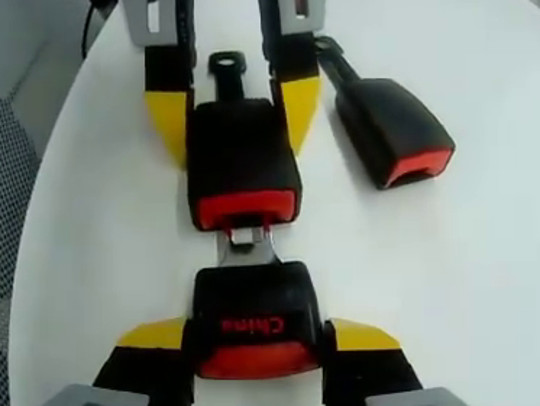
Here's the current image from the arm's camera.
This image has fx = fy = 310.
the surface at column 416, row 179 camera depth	18 cm
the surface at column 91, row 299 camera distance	13 cm
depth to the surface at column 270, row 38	13 cm
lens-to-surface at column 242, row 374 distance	10 cm
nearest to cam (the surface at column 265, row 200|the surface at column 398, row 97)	the surface at column 265, row 200
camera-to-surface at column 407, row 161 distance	15 cm
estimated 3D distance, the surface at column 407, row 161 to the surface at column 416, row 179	3 cm
